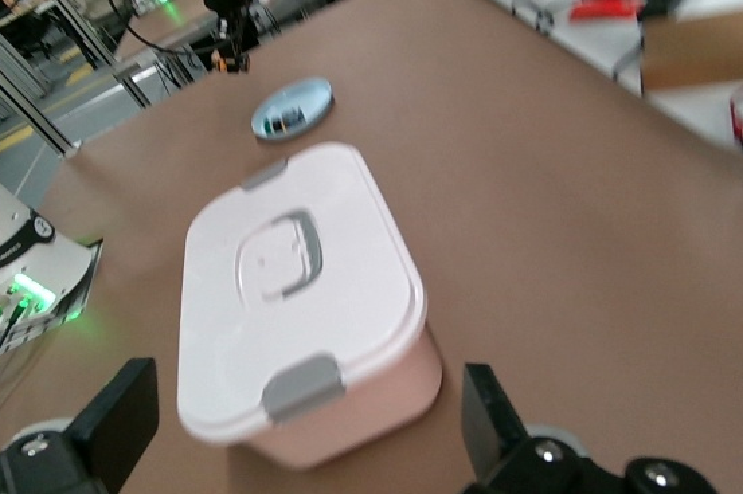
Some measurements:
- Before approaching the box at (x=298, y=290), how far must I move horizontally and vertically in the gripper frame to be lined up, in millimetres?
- Move the gripper 32 millimetres left and 75 millimetres down.
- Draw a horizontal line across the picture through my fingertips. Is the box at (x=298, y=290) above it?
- Yes.
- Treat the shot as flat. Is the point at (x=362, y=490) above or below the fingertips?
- In the shot, the point at (x=362, y=490) is below the fingertips.
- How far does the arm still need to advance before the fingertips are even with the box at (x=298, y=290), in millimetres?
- 313 millimetres ahead.
